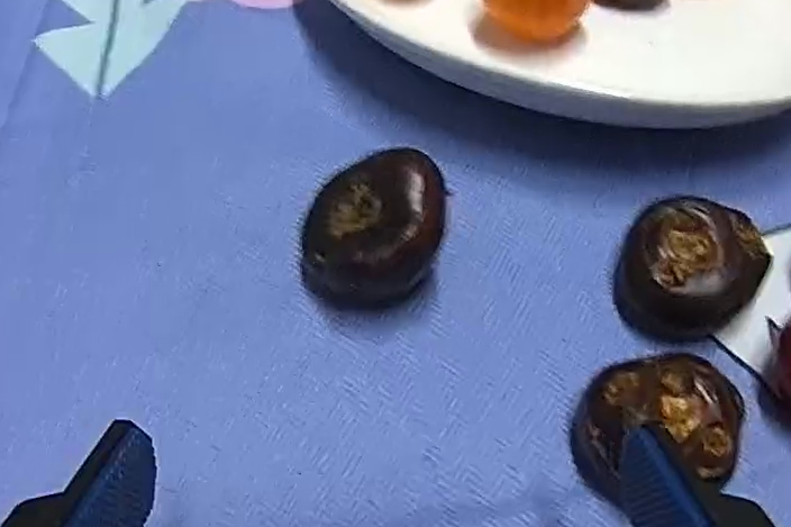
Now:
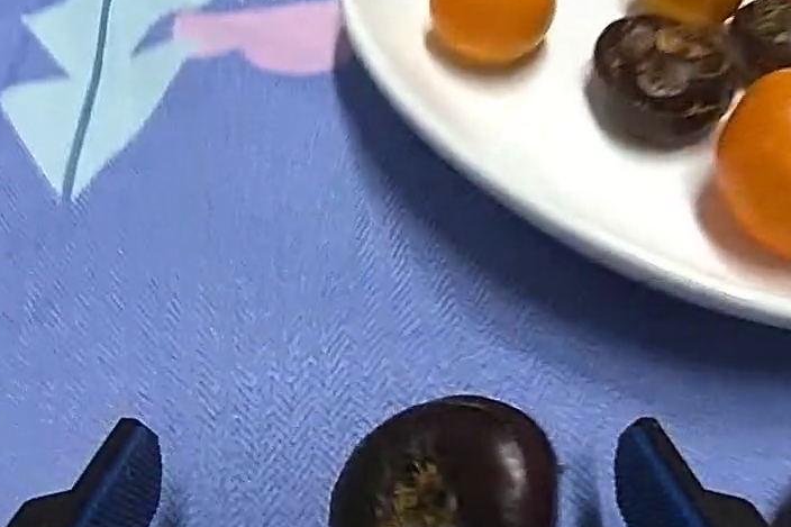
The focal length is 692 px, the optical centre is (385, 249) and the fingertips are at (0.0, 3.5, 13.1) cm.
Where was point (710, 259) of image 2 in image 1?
[556, 77]
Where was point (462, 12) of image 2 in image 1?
out of view
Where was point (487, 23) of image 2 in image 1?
out of view
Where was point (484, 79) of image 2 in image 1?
out of view
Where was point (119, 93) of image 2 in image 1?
[134, 29]
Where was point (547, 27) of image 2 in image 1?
out of view
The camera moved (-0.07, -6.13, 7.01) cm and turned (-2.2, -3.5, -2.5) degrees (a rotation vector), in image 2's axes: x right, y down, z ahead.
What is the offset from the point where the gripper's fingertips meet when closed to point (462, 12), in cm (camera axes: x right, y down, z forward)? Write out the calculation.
Match in image 1: out of view, so can't triangulate
Depth by eye ≈ 17.8 cm
Right of the camera ≈ 2.1 cm
Down from the camera ≈ -6.4 cm
From the fingertips = (right, down, depth) - fingertips = (2.1, -6.4, 17.8) - (0.0, 3.5, 13.1) = (2.1, -9.9, 4.7) cm
Between the fingers? no
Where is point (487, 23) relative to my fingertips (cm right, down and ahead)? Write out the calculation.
Match in image 1: out of view, so can't triangulate
Depth by eye ≈ 17.9 cm
Right of the camera ≈ 2.8 cm
Down from the camera ≈ -6.1 cm
From the fingertips = (right, down, depth) - fingertips = (2.8, -6.1, 17.9) - (0.0, 3.5, 13.1) = (2.8, -9.6, 4.8) cm
Between the fingers? no
